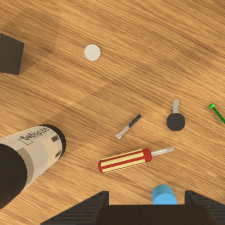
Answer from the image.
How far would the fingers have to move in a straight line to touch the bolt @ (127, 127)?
0.106 m

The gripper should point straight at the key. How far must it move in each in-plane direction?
0.045 m to the right, then 0.051 m up

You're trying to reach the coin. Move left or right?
left

